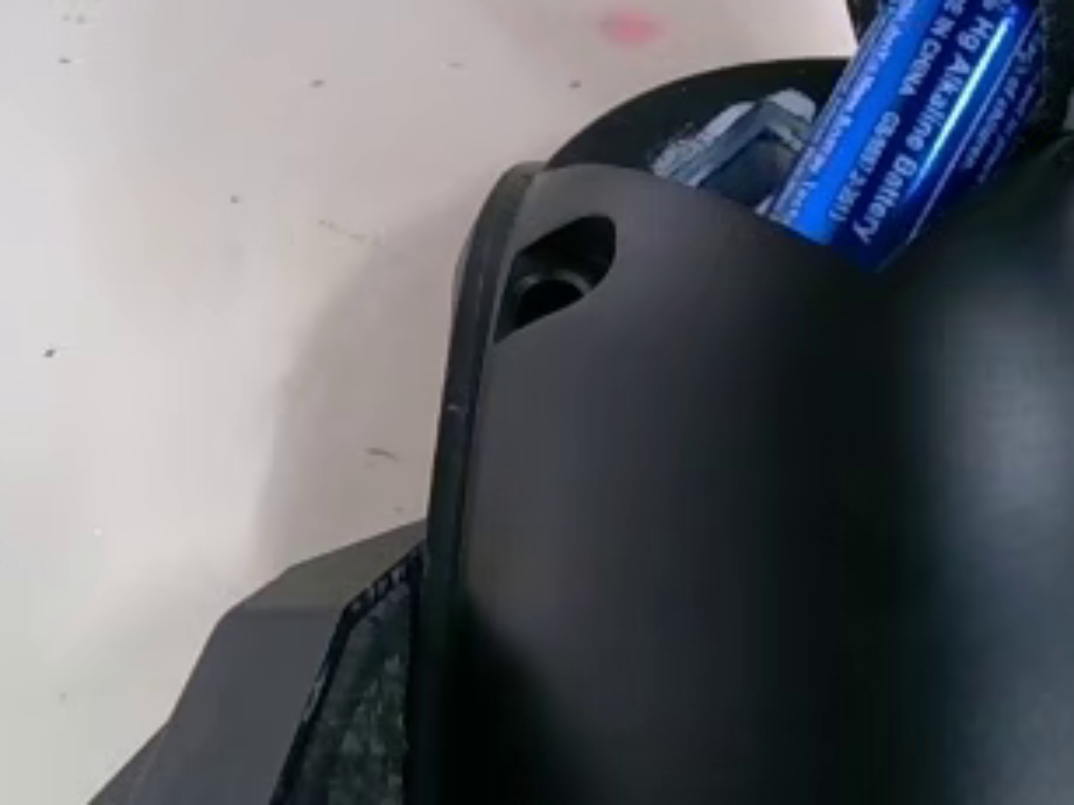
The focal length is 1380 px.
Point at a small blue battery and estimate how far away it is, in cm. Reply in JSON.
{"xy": [935, 99], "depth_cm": 9.4}
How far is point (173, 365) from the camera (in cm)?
12.0
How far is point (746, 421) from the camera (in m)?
0.090
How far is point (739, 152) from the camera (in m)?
0.094
